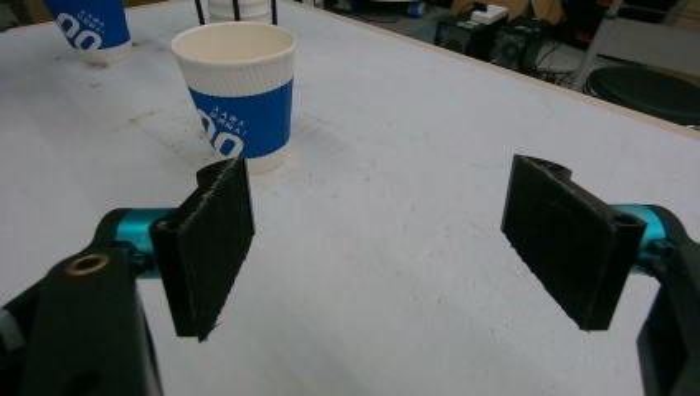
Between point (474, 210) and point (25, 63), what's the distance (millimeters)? My estimate is 501 millimeters.
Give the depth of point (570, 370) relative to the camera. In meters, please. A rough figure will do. Estimated at 0.18 meters.
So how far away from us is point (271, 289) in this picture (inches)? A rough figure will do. It's 8 inches away.
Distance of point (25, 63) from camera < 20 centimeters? No.
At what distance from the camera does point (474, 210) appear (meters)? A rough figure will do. Approximately 0.26 meters.
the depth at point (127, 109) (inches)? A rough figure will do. Approximately 13 inches.
